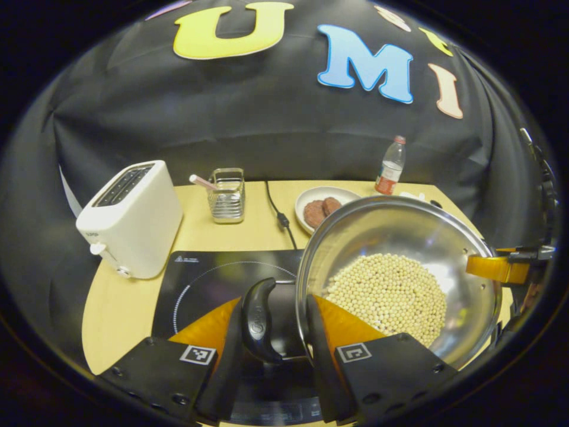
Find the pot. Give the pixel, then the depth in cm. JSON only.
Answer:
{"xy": [398, 266], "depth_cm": 22.8}

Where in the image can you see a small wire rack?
[227,195]

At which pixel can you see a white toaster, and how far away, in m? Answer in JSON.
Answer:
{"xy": [131, 220], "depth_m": 0.243}

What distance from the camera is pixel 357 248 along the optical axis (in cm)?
23.7

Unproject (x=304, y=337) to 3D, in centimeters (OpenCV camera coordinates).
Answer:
(1.6, 9.6, 10.3)

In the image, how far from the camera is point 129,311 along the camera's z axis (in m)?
0.236

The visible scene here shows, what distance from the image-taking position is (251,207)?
1.706 ft

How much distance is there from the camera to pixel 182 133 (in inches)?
18.15

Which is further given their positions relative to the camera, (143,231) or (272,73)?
(272,73)

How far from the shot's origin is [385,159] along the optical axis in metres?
0.488

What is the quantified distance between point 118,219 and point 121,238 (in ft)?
0.126

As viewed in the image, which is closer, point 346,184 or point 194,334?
point 194,334

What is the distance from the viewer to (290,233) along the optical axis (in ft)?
1.369

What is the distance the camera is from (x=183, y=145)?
49.1cm

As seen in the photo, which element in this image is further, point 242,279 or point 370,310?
point 242,279

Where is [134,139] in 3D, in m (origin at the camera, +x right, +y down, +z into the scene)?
(-0.477, -0.278, 0.422)

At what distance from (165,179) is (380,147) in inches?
26.88

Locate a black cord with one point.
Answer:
(280, 217)

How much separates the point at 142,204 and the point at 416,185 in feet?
2.995

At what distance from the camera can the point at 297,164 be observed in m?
0.607

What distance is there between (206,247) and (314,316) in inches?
13.95

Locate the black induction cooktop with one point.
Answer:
[208, 284]
